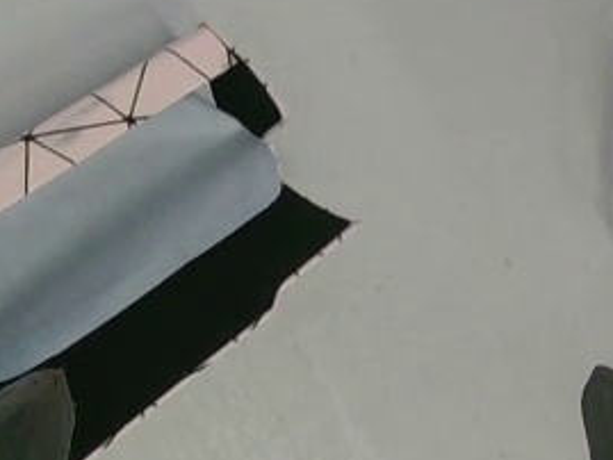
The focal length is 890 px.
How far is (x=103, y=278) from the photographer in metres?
0.335

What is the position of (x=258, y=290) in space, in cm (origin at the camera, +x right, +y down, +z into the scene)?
(-1.7, 2.2, 32.6)

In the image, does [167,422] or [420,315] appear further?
[420,315]

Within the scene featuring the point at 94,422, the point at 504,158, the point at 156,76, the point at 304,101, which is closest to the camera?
the point at 94,422

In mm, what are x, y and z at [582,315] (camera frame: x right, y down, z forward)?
(133, 41, 424)

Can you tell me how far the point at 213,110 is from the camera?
36.3 cm

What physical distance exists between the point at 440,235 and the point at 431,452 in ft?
0.313

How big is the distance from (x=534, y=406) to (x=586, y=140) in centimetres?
13.7

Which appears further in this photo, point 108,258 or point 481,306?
point 481,306

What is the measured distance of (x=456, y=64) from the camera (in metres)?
0.418

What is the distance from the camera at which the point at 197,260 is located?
34.4 cm

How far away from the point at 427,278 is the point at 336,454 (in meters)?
0.087

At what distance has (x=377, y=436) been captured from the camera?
37.0cm

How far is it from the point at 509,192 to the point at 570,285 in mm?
55

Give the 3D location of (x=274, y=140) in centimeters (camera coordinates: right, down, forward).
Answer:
(-1.3, -3.7, 37.4)

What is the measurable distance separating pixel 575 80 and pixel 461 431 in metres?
0.187

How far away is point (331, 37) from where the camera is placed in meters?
0.394

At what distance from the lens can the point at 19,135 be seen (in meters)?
0.333

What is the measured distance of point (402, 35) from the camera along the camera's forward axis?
40.8 centimetres

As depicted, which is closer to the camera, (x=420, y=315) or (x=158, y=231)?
(x=158, y=231)

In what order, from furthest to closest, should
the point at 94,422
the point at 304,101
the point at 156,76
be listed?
the point at 304,101
the point at 156,76
the point at 94,422

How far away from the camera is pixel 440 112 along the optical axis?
41.0cm

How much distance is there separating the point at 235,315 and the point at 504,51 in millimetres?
203
